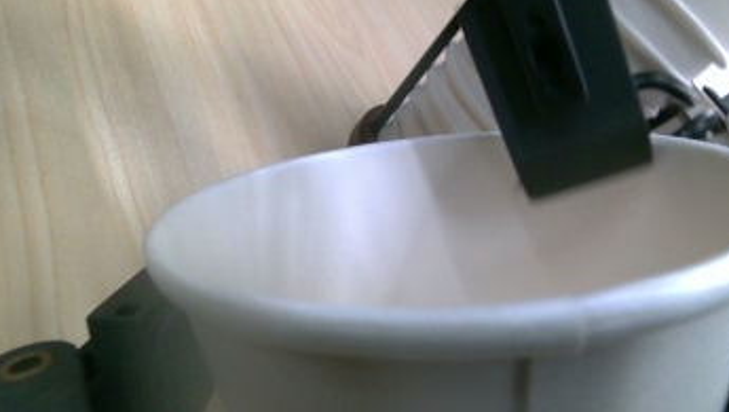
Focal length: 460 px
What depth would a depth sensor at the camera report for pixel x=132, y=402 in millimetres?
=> 68
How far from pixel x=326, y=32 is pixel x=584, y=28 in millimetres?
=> 261
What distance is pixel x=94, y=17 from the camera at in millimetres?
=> 194
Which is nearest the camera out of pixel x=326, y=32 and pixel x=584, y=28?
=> pixel x=584, y=28
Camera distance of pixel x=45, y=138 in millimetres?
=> 153
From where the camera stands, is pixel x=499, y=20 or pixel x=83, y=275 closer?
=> pixel x=499, y=20
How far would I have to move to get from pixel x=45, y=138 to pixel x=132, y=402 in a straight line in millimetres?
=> 119
